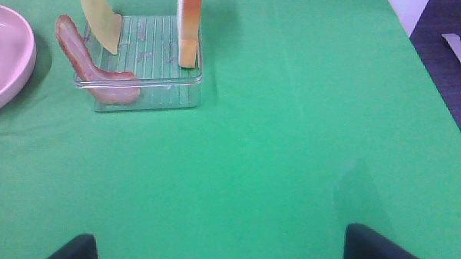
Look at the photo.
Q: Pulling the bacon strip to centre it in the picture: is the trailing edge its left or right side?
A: Left.
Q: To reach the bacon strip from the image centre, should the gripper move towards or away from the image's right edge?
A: Away from.
